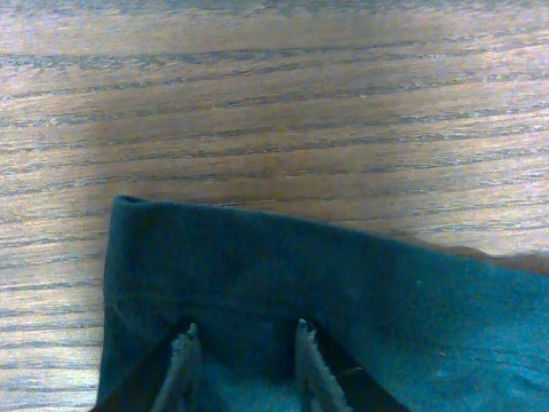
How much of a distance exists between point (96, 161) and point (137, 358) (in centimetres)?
5.2

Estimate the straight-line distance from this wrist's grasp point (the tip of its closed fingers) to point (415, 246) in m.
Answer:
0.049

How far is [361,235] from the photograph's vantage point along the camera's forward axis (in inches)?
3.68

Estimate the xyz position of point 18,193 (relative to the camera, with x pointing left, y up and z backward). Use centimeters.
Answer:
(6.6, 0.3, -9.1)

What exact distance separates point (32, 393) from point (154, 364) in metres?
0.057

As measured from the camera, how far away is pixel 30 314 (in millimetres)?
94

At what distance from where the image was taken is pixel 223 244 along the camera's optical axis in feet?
0.302

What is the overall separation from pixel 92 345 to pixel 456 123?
110 millimetres

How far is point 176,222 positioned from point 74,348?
0.148ft

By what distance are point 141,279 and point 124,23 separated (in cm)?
6.4

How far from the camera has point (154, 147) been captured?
0.300 ft

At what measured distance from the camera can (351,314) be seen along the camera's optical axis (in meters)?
0.096

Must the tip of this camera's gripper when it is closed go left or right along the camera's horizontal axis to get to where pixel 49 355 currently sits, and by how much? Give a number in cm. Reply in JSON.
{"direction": "left", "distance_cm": 5.2}

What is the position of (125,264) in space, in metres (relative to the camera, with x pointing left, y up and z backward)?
(0.038, -0.015, -0.091)

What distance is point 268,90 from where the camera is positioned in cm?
9.2

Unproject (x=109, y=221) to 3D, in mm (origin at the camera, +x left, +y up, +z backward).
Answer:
(43, -4, -92)

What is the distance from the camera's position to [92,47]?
88 mm

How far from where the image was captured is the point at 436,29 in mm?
92

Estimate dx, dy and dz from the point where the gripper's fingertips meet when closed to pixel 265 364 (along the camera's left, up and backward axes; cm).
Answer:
(-0.6, -0.7, -0.1)

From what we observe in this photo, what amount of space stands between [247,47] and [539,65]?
71 mm

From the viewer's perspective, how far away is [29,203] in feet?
0.299
